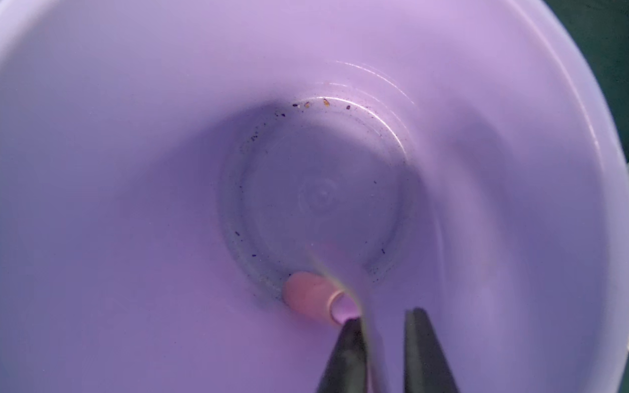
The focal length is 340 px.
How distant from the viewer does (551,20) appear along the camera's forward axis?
0.093 m

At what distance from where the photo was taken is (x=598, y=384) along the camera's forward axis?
10.2 centimetres

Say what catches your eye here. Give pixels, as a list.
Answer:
- scoop [307,291]

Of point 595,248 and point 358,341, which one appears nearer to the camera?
point 358,341

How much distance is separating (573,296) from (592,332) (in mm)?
12

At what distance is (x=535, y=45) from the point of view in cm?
9.9

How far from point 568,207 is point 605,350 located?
0.147 ft

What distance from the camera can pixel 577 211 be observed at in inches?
4.36

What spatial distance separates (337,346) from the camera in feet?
0.277

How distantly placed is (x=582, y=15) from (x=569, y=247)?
0.265 meters

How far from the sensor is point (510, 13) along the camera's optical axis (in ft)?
0.320

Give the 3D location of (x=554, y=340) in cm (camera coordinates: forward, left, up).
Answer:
(11.7, -8.8, -4.9)

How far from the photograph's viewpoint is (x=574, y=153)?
10.7cm

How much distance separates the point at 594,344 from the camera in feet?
0.337

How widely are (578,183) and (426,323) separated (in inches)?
3.07

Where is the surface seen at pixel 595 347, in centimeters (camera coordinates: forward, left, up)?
(10.3, -9.2, -4.6)
